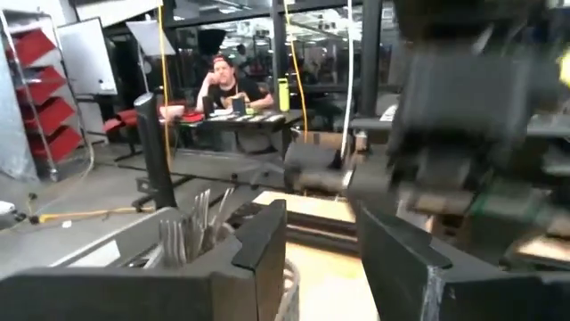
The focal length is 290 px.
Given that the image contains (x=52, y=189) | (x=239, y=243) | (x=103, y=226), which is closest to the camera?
(x=239, y=243)

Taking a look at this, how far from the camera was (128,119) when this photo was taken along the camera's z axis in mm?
2337

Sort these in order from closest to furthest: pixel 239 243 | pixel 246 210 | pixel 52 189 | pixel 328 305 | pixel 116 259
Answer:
1. pixel 239 243
2. pixel 116 259
3. pixel 328 305
4. pixel 246 210
5. pixel 52 189

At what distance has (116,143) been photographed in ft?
14.70

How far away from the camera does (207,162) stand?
3.72 metres

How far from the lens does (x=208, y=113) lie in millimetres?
2296

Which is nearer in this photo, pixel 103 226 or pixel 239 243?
pixel 239 243

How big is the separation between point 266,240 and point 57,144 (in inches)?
173.58

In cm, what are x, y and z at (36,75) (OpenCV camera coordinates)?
(-281.3, -98.0, 319.1)

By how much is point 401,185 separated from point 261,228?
4.37 inches

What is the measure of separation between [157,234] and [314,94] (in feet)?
10.84

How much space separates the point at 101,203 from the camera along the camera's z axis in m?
2.79

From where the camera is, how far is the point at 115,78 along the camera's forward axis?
348.7cm

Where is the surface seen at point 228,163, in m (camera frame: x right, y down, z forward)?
(-0.744, 0.006, 3.633)

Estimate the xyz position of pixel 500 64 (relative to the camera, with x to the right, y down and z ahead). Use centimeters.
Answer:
(9.1, -4.2, 12.2)

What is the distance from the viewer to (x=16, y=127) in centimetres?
316.3

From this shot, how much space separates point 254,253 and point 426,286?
0.04 meters

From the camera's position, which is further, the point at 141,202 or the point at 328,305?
the point at 141,202

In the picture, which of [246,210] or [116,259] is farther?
[246,210]

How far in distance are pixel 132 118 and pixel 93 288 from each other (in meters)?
2.65

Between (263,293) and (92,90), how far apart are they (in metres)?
4.37

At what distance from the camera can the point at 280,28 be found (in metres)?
3.05

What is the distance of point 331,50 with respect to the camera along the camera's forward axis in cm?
327.7
